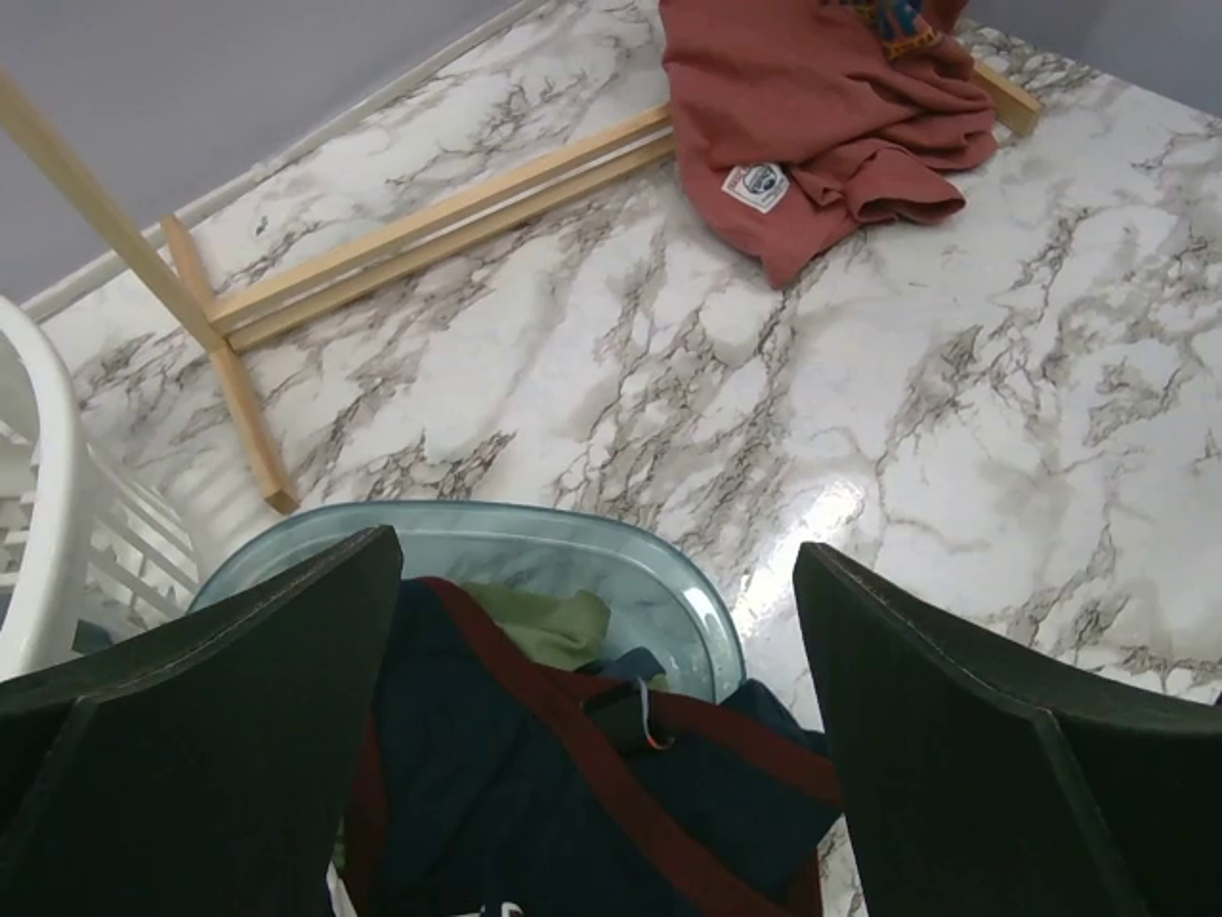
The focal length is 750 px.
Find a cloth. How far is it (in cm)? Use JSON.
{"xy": [821, 115], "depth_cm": 52.1}
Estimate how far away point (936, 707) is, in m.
0.081
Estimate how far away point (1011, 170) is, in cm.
54.9
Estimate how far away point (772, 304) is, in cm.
50.1
